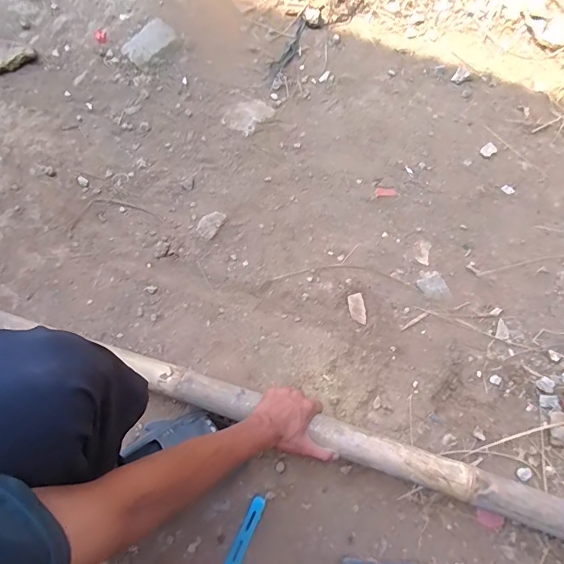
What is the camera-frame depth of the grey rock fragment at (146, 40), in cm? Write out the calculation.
Opposite edges: (131, 62), (170, 26)
Physical span parallel to the image plane ≈ 13.4 cm
Apparent span = √((170 − 131)² + (62 − 26)²) = 53 px
Focal length ≈ 410 px
Distance from the camera = focal length × physical span / apparent span = 410 × 13.4 / 53 = 103.7 cm
